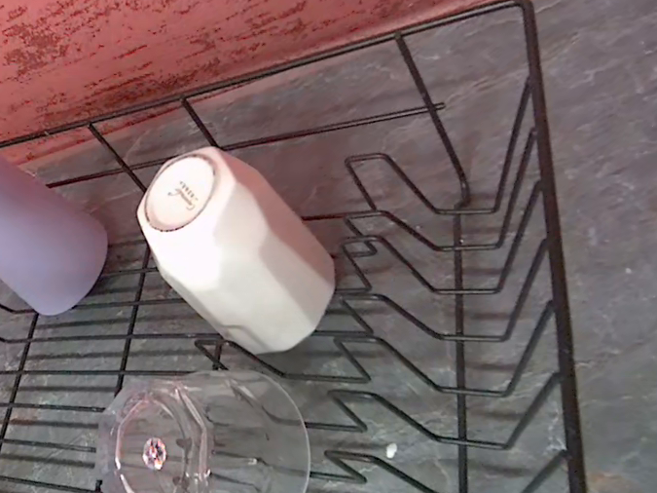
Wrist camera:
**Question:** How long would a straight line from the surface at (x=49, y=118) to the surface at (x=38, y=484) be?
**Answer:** approximately 345 mm

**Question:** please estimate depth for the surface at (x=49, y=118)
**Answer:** approximately 627 mm

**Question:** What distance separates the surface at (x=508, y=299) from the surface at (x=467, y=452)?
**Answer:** approximately 82 mm

